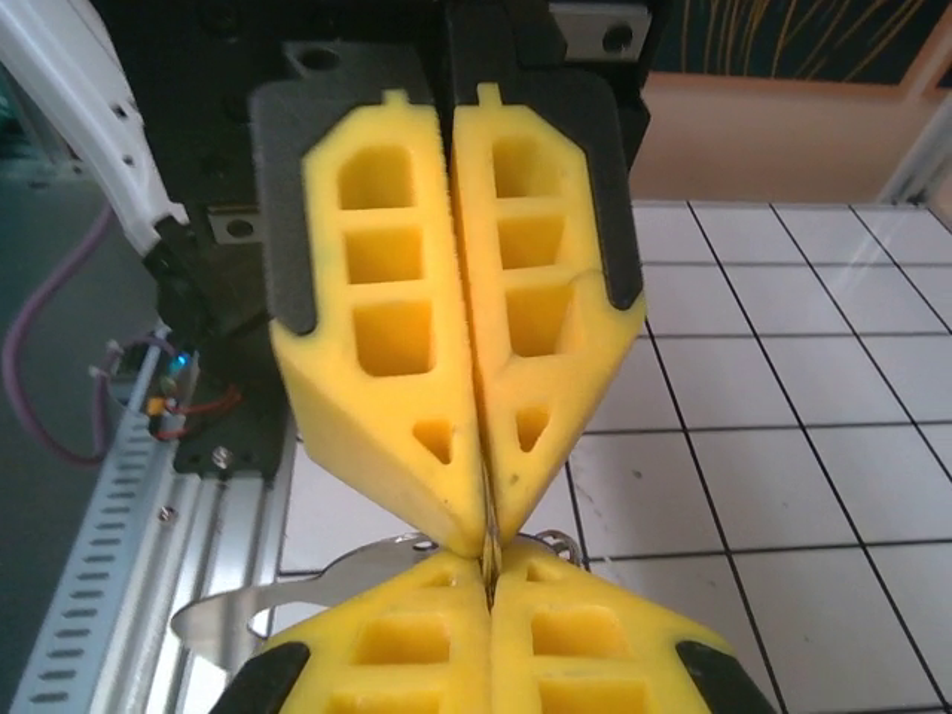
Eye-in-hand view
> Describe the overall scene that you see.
Yellow gripper fingers with rectangular and triangular openings fill the middle of the view, meeting at their tips around a shiny metal item. Behind them is a surface of white square tiles with dark lines between them. On the left there are metal rails, a purple cable and some small electronics with a blue light.
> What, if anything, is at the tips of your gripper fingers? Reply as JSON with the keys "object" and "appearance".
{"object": "metal utensil-like item", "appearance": "shiny silver, with a flat, rounded handle end"}
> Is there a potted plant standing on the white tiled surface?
No, there is no potted plant on the tiled surface.
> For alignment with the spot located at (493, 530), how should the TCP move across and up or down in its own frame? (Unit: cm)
0.0 centimeters right, then 1.8 centimeters up
